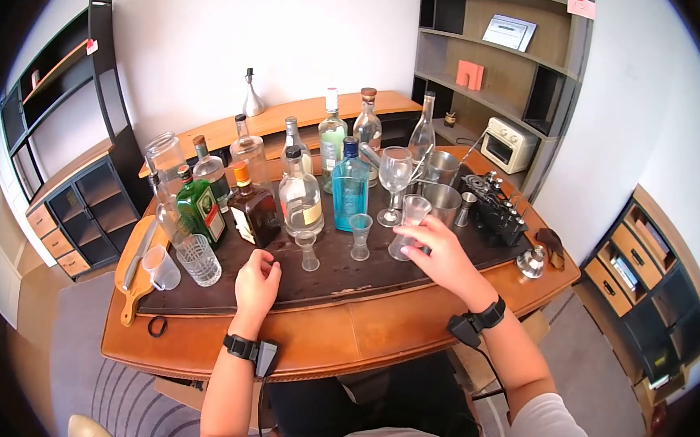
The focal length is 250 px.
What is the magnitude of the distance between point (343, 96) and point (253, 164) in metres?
0.785

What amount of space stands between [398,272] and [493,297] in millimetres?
239

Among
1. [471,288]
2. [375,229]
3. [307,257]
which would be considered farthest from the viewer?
[375,229]

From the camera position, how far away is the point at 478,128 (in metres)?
1.677

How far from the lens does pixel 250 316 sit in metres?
0.369

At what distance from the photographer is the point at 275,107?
55.16 inches

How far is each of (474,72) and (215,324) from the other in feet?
5.964

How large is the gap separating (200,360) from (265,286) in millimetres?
219

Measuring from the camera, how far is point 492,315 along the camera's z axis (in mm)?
313

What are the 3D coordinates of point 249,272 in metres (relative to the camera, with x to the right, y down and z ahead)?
(-0.176, 0.094, 0.402)

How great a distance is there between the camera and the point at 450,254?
34.0cm

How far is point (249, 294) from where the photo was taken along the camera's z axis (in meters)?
0.383

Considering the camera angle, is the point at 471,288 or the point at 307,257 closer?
the point at 471,288

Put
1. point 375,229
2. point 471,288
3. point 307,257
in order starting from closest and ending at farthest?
point 471,288
point 307,257
point 375,229

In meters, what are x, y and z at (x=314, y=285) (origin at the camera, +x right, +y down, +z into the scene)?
(-0.076, 0.141, 0.507)

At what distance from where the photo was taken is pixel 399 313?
447mm

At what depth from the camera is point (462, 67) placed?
1.310 m

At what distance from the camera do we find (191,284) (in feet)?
1.632

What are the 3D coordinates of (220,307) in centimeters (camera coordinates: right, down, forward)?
(-28.6, 19.6, 46.7)

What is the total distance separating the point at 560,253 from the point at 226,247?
90.8cm

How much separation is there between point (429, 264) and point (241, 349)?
336mm
